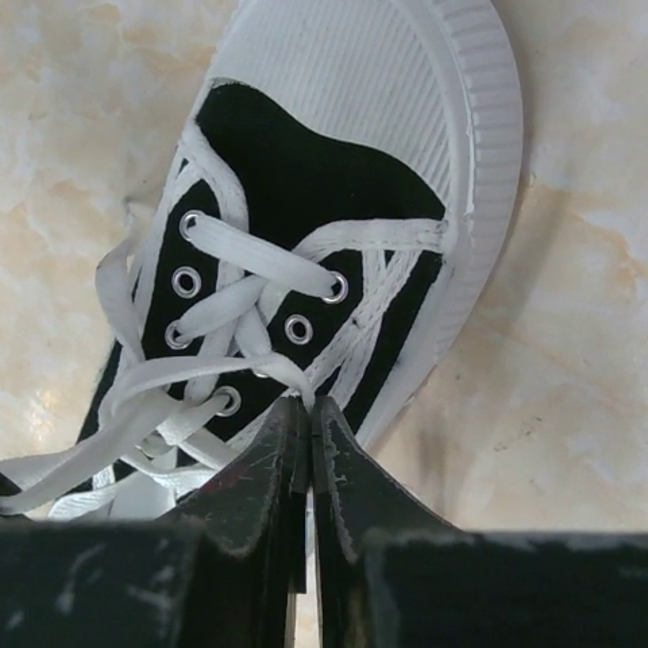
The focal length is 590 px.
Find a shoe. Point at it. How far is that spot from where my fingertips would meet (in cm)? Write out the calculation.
Where the fingertips would meet: at (308, 408), depth ~ 14.9 cm
Shoe: at (301, 277), depth ~ 15.1 cm
Forward = object depth - fingertip depth = 15.1 - 14.9 = 0.2 cm
Right of the fingertips ~ -0.2 cm
Down from the fingertips ~ -3.3 cm
Straight-line distance = sqrt(forward**2 + right**2 + down**2) = sqrt(0.2**2 + (-0.2)**2 + (-3.3)**2) = 3.3 cm
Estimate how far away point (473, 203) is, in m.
0.143
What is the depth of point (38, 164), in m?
0.245
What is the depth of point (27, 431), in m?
0.292
